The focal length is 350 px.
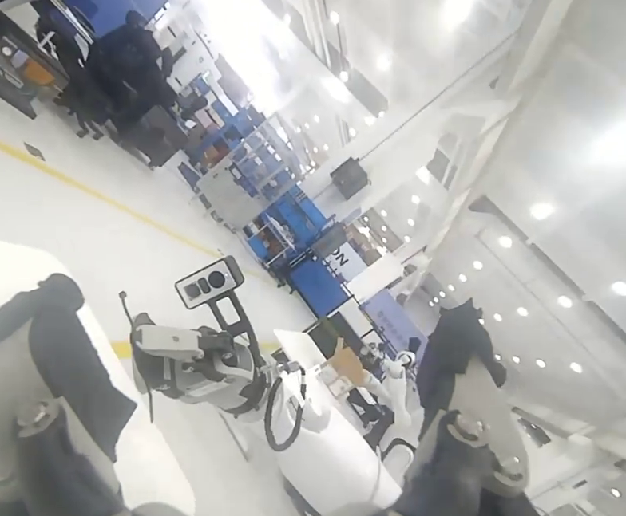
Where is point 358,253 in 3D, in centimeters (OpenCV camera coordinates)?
(81.2, -1.7, 721.4)

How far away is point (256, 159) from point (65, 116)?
10.955 ft

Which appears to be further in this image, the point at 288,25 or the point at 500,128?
the point at 288,25

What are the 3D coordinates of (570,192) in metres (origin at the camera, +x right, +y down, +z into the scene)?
(3.220, -0.757, 5.205)

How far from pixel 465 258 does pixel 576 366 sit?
2415 millimetres

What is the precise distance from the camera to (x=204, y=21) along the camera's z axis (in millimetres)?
6055

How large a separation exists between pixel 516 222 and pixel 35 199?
20.835 feet

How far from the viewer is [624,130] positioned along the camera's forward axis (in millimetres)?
4438

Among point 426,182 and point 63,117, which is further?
point 426,182

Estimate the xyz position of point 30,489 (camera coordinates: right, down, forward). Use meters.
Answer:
(-0.055, 0.046, 0.058)

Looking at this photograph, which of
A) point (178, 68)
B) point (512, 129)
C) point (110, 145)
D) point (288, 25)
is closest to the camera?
point (110, 145)

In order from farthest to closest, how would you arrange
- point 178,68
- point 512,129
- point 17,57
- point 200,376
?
1. point 512,129
2. point 178,68
3. point 17,57
4. point 200,376

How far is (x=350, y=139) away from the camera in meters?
7.093

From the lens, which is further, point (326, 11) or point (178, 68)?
point (326, 11)

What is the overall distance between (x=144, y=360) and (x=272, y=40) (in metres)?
7.538

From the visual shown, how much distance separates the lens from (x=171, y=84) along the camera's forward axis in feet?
14.071

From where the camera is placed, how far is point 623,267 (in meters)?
4.915

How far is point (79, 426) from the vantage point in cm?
7.1

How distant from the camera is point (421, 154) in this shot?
6605mm

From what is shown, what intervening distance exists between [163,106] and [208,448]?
3.774m

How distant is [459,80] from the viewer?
19.192ft

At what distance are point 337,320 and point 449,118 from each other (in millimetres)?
4246

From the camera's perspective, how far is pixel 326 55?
7188 millimetres
